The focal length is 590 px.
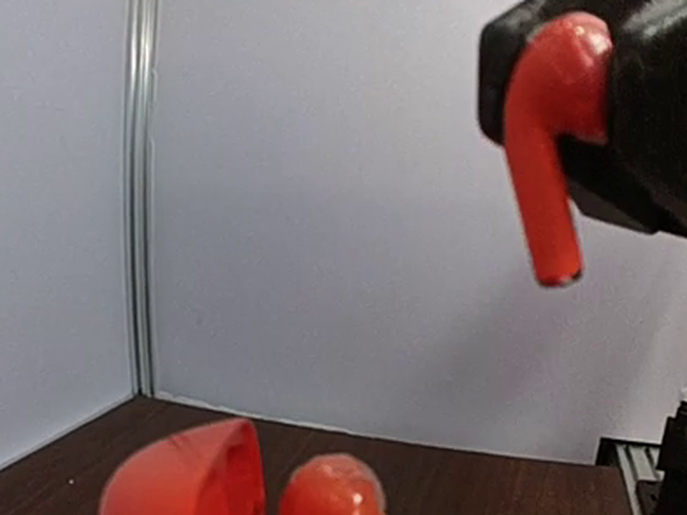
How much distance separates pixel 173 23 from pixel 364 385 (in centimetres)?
62.7

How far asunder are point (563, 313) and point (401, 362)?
0.755 ft

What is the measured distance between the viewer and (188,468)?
6.8cm

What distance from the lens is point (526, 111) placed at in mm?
67

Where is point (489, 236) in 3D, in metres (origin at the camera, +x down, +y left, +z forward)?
(-0.028, -0.188, 0.749)

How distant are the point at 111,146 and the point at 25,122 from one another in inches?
7.22

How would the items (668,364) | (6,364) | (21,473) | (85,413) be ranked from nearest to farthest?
(21,473)
(6,364)
(668,364)
(85,413)

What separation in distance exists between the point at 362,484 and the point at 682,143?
0.200 ft

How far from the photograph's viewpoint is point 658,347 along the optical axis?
0.692 metres

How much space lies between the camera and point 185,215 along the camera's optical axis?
88.5cm

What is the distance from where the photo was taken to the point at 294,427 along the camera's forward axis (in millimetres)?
782

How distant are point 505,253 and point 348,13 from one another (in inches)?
15.31

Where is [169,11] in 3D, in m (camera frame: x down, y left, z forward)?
(-0.394, 0.271, 0.858)

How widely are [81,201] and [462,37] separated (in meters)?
0.568

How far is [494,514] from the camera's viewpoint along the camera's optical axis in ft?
1.859

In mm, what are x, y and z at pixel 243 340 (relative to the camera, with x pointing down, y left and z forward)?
(124, 151, 876)

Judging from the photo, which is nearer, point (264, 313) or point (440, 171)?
point (440, 171)

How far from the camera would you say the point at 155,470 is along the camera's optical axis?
67mm

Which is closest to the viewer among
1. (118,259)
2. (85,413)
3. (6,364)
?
(6,364)

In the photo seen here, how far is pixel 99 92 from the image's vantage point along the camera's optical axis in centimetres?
80.2

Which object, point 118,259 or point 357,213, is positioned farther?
point 118,259

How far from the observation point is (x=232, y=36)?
2.723ft
